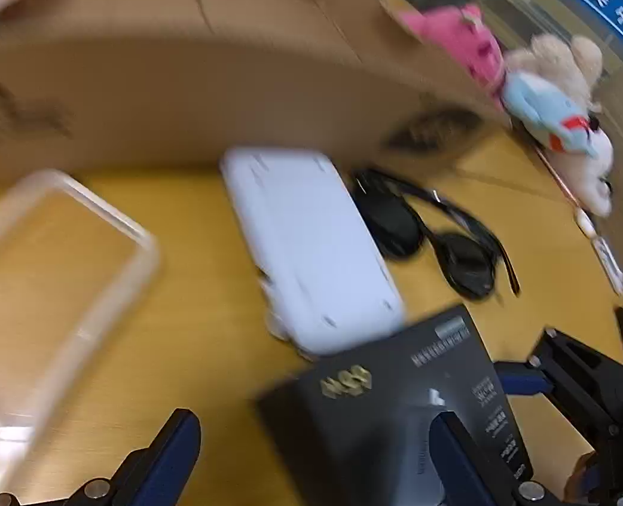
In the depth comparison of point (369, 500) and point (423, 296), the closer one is point (369, 500).
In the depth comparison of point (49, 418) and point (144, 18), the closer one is point (49, 418).
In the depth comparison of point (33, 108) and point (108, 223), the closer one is point (33, 108).
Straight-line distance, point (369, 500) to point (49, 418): 12.1 cm.
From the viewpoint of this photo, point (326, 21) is 39.1 cm away.
